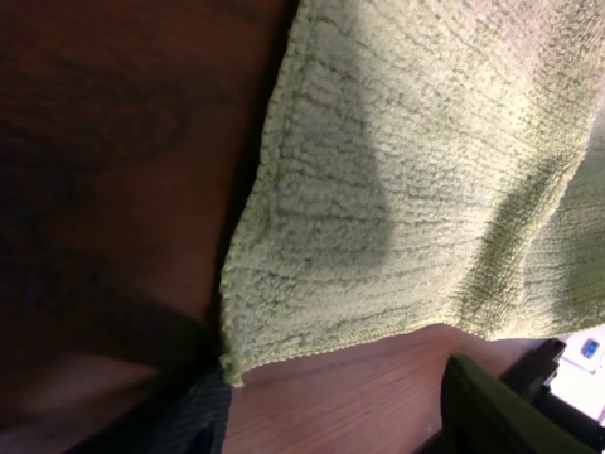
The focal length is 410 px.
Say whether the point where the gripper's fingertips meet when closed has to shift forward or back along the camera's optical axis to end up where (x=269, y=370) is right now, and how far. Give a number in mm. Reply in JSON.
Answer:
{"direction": "forward", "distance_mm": 21}

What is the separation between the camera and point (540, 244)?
0.188m

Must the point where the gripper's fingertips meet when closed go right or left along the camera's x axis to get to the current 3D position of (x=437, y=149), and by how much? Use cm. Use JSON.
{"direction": "right", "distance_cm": 3.6}

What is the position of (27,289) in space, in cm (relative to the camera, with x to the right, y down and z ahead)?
(-4.1, 0.9, 6.4)

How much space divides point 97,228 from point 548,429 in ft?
0.250

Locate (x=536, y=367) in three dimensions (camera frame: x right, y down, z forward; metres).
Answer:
(0.258, 0.155, 0.431)

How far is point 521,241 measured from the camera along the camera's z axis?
16.6 cm

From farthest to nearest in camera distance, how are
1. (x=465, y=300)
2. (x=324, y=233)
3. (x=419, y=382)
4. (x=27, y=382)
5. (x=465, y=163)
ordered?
(x=419, y=382)
(x=465, y=300)
(x=465, y=163)
(x=324, y=233)
(x=27, y=382)

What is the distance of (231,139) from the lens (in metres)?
0.077

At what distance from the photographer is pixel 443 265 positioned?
15.2 centimetres

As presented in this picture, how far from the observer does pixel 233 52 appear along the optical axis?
7.1cm

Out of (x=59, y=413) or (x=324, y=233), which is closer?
(x=59, y=413)

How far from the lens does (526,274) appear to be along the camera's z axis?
0.184 meters

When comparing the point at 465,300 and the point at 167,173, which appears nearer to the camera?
the point at 167,173

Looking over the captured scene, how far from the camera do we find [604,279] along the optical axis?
196 mm

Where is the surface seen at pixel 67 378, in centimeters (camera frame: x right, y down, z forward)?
(-4.1, 2.7, 7.5)

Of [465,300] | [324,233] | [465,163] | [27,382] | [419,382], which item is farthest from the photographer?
[419,382]

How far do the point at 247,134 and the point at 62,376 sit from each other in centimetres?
5.4

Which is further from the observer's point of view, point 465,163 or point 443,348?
point 443,348

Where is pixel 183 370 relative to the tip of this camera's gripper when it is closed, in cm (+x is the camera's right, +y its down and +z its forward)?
(-3.2, -0.2, -0.2)

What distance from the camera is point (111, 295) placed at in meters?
0.074

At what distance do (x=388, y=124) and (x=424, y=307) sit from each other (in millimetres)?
85

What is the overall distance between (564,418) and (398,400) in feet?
0.970

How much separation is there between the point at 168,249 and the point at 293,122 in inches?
1.36

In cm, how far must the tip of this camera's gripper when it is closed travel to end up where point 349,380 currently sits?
6.9

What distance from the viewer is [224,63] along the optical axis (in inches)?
2.77

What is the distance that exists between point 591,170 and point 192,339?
222 millimetres
